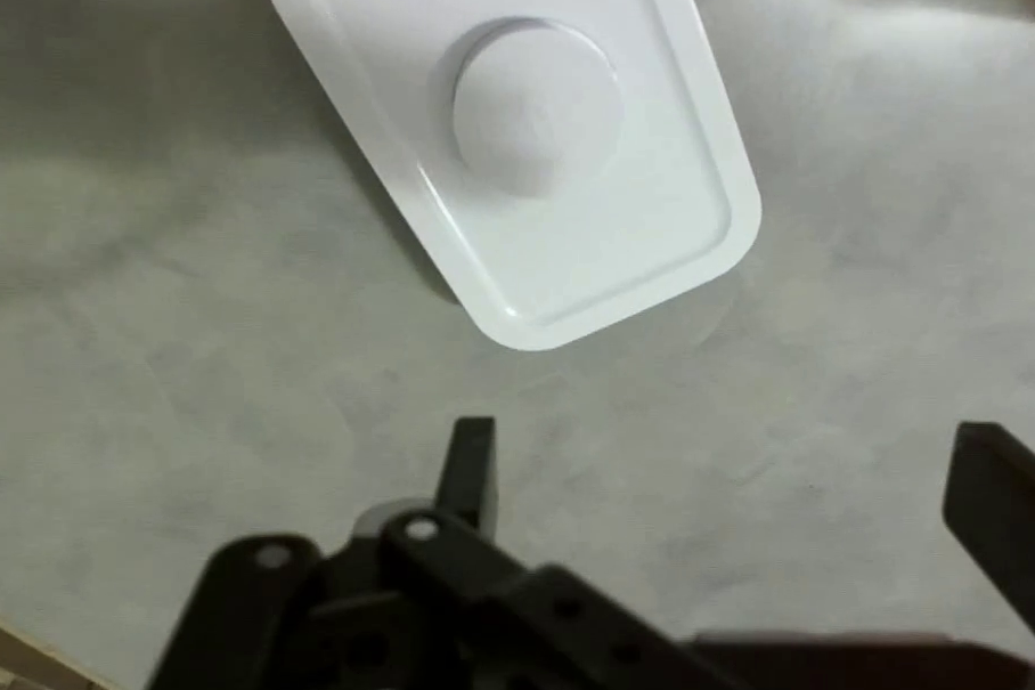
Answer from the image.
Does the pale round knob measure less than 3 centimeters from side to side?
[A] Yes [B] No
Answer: B
